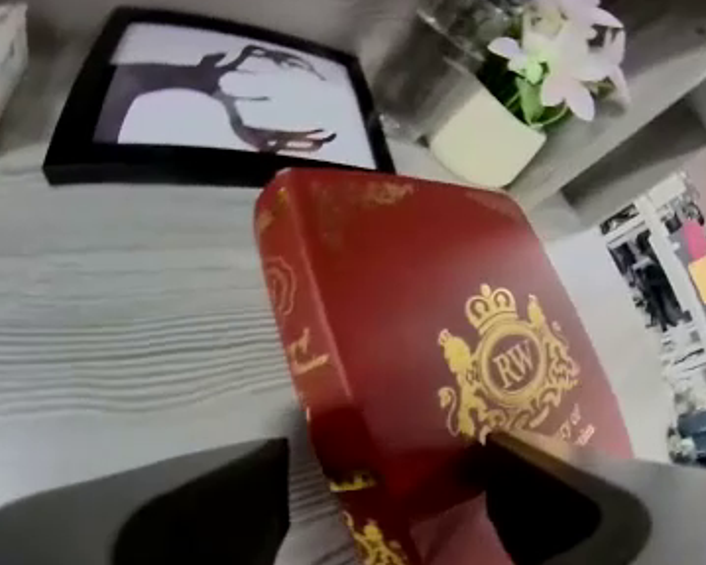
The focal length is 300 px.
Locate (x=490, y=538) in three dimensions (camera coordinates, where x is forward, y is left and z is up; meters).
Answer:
(0.083, -0.052, -0.097)

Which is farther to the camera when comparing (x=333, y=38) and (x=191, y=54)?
(x=333, y=38)

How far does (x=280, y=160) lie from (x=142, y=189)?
7.3cm

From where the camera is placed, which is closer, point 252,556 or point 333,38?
point 252,556

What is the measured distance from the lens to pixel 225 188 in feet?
0.46

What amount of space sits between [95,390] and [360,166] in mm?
180

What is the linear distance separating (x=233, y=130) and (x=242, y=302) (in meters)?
0.10

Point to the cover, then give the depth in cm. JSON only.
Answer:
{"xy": [396, 485], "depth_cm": 7.2}

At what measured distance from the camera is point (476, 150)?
25.2 cm

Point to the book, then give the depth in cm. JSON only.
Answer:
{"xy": [441, 319], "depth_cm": 10.5}

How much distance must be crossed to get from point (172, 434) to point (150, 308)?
0.05m

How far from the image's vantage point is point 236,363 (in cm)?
11.3

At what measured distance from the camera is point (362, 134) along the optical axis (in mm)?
196

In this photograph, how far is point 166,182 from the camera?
0.13m

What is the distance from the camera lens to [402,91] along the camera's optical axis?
24.2 cm

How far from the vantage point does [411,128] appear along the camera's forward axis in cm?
26.3

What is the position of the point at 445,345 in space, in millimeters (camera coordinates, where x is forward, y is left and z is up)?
(100, -33, -22)

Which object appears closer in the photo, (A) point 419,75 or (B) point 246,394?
(B) point 246,394

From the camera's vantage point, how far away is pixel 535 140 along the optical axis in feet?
0.79
